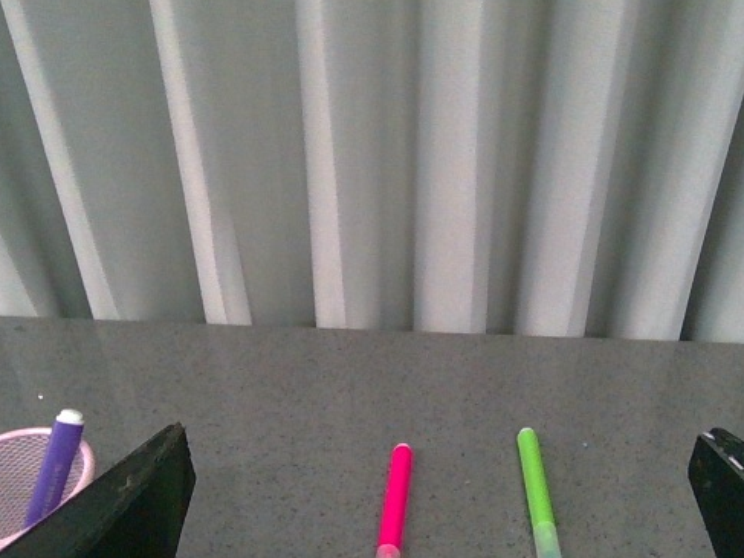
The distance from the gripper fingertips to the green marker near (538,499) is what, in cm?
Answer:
36
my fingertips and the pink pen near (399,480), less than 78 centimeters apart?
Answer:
yes
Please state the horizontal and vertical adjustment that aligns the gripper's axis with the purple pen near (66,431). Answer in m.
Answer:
left 0.15, then down 0.12
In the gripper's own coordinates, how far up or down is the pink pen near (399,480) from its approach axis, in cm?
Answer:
down 26
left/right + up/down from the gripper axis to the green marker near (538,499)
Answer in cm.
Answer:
right 10, then down 26
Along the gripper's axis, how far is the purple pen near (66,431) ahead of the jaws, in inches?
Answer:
5
